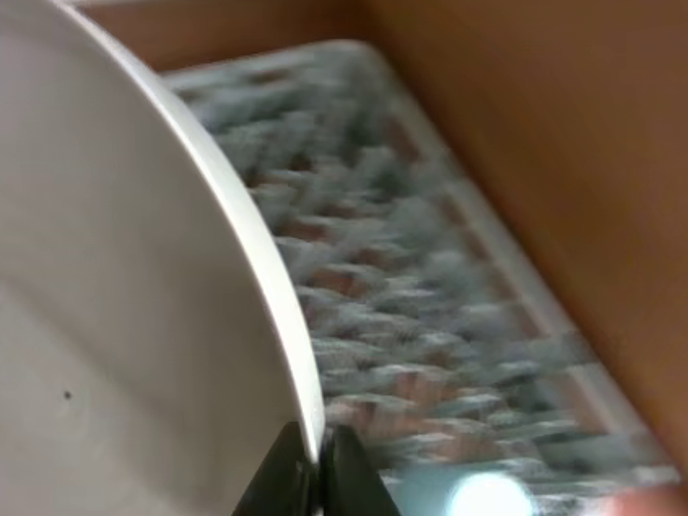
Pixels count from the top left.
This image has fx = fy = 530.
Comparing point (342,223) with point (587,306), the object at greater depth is point (587,306).
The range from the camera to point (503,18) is 593 millimeters.
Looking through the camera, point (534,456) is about 497 millimeters away.
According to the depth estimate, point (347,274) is 496 millimeters from the camera.
